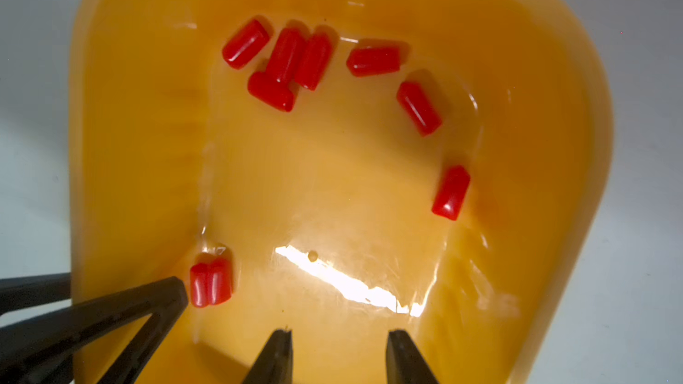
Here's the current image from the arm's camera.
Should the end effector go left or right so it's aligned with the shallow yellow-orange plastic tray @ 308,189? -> Left!
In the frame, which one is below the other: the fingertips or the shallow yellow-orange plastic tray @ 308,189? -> The fingertips appear below the shallow yellow-orange plastic tray @ 308,189 in the frame.
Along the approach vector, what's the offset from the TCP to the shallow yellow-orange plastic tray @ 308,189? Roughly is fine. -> Estimated 8 cm.
